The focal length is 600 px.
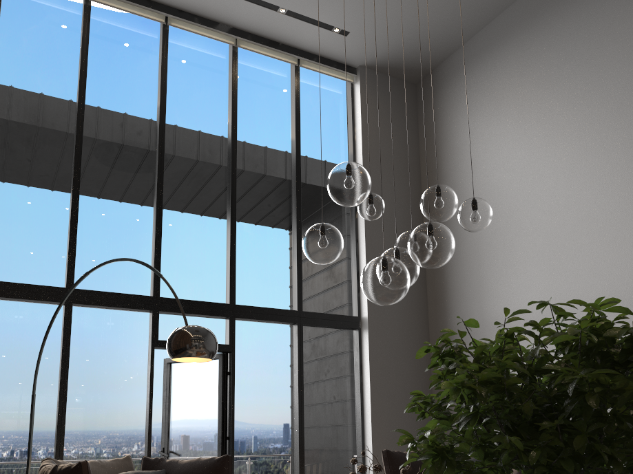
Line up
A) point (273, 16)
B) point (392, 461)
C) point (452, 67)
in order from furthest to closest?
point (452, 67), point (273, 16), point (392, 461)

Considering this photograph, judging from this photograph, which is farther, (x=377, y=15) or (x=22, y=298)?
(x=377, y=15)

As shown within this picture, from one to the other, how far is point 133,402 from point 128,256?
5.09ft

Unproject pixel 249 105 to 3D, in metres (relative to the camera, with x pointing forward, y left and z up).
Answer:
(7.82, 0.83, 1.61)

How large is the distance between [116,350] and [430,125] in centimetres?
509

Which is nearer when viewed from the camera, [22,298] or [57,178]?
[22,298]

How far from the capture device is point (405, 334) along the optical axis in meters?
7.61

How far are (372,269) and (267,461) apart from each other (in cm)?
445

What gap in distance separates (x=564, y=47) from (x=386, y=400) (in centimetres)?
434

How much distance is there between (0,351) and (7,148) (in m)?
2.06

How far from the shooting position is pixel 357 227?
794 centimetres

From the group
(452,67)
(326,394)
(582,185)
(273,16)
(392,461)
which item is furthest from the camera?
(452,67)

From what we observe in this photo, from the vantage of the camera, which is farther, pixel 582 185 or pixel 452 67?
pixel 452 67

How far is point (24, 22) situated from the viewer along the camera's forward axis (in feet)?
22.1

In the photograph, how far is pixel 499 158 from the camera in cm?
723

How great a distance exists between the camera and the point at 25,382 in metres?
5.61

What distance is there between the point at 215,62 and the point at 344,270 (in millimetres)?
2998

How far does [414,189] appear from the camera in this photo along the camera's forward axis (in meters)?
8.39

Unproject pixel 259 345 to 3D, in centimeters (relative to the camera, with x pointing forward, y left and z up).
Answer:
(688, 66, -126)

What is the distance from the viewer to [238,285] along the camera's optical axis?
6994 mm

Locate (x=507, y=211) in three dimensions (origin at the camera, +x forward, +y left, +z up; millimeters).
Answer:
(6958, -2168, 280)

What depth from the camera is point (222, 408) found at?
21.1 feet

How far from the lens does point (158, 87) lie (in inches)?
286
